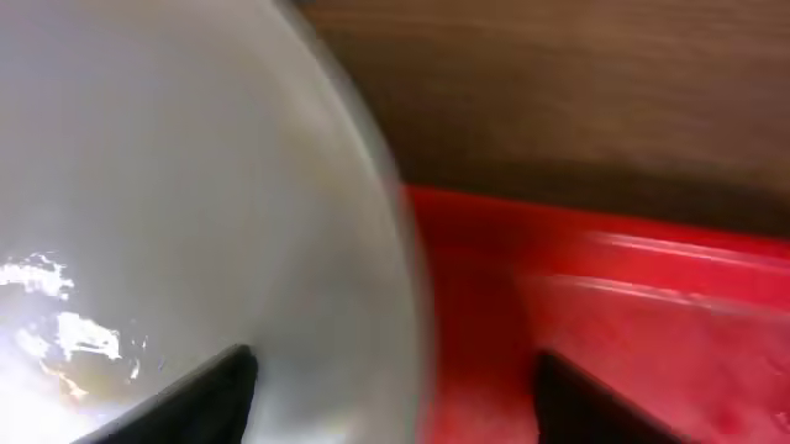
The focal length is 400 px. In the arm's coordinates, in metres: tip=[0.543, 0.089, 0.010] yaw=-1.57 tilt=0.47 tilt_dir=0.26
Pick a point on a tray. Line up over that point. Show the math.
Tray: pixel (617, 307)
Where the gripper would land: (393, 361)
Error right in the image ~ 0.056 m
Error up in the image ~ 0.014 m
Image right, in the arm's axes = (cos(yaw), sin(yaw)) = (cos(-1.57), sin(-1.57)) = (0.001, -1.000)
Image up, in the arm's axes = (-sin(yaw), cos(yaw)) = (1.000, 0.001)
Move = error right * image right + error up * image up = 0.056 * (0.001, -1.000) + 0.014 * (1.000, 0.001) = (0.014, -0.056) m
New position = tip + move = (0.543, 0.089) + (0.014, -0.056) = (0.557, 0.033) m
Distance to move = sqrt(0.014**2 + (-0.056)**2) = 0.058 m
Already lined up (within 0.02 m)? 0.058 >= 0.02, so no
